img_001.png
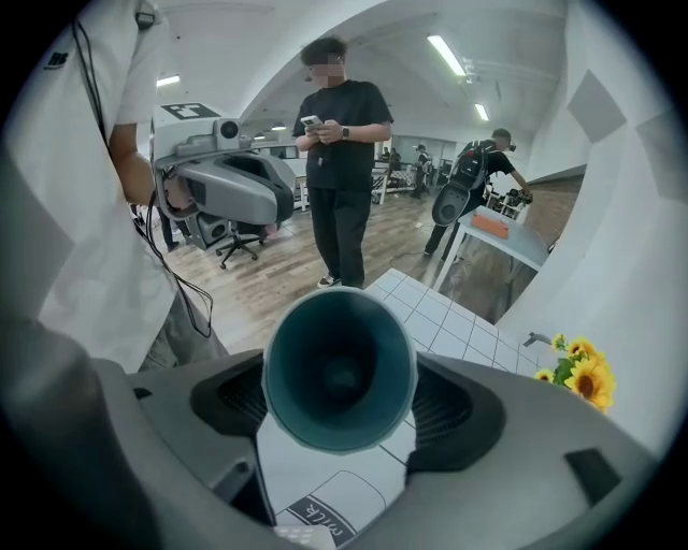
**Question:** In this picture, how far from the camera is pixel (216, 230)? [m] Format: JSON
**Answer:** {"result_m": 0.16}

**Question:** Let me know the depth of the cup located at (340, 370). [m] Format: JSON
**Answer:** {"result_m": 0.11}

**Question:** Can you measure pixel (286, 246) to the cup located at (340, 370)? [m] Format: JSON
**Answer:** {"result_m": 2.05}

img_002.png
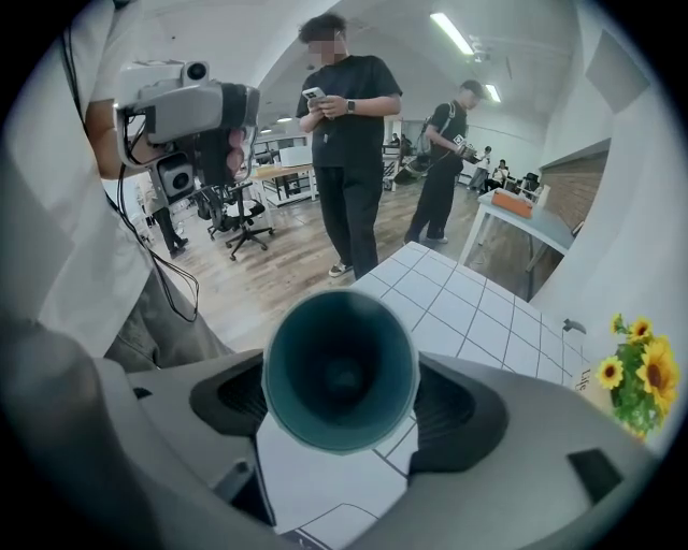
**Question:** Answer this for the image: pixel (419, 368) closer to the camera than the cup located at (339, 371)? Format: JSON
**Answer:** {"result": true}

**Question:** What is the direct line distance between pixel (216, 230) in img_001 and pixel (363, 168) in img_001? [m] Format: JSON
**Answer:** {"result_m": 0.90}

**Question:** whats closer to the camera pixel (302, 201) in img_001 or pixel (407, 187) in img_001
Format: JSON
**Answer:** {"result": "pixel (302, 201) in img_001"}

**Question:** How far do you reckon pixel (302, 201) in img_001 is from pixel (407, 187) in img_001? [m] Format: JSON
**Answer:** {"result_m": 3.71}

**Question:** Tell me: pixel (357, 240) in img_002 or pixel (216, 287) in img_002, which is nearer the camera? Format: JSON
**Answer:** {"result": "pixel (357, 240) in img_002"}

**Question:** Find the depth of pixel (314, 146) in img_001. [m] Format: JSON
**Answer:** {"result_m": 0.80}

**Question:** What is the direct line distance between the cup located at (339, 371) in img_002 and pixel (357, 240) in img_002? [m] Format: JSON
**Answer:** {"result_m": 0.93}

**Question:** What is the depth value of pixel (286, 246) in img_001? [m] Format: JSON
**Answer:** {"result_m": 1.99}

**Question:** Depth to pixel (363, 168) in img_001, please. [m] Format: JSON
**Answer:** {"result_m": 0.83}

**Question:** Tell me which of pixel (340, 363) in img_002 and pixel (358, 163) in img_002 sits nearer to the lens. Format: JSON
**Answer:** {"result": "pixel (340, 363) in img_002"}

